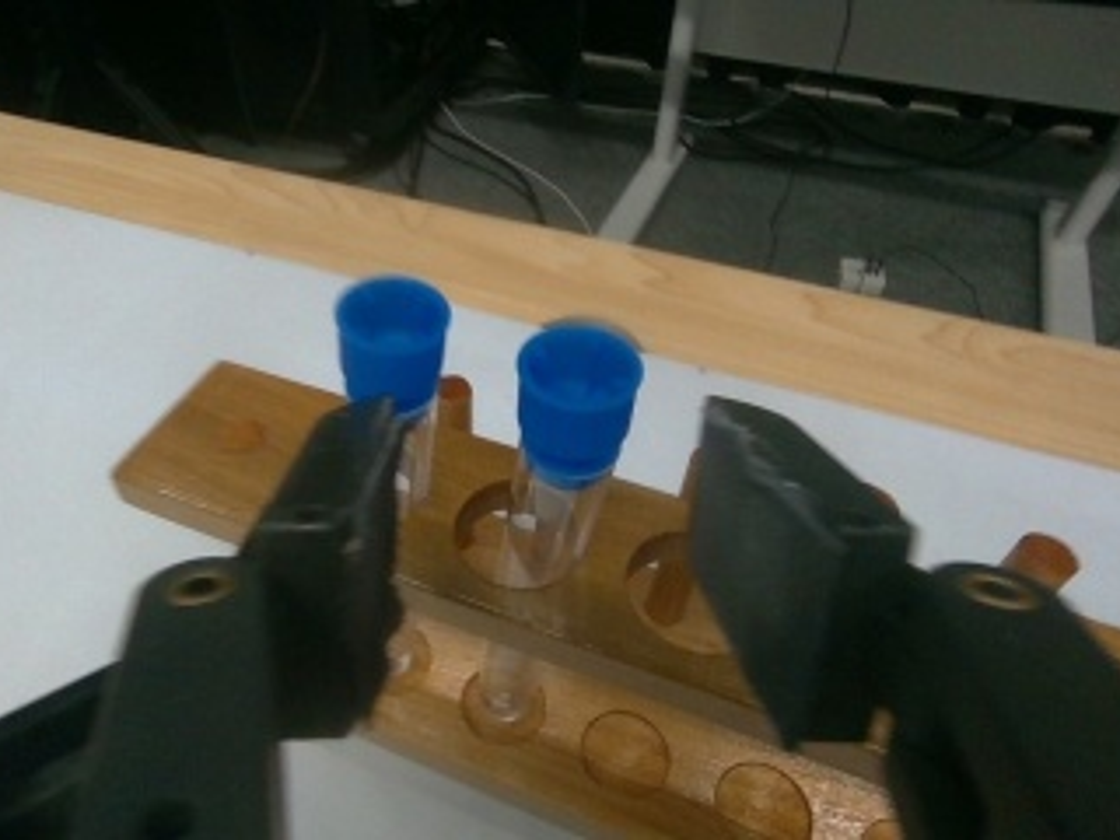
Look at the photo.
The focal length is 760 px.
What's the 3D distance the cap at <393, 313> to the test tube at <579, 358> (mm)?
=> Roughly 28 millimeters in a straight line.
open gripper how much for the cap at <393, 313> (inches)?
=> Close to 0.6 inches.
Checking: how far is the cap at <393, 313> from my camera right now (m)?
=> Somewhere near 0.110 meters.
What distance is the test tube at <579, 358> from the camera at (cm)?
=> The depth is 10.1 centimeters.
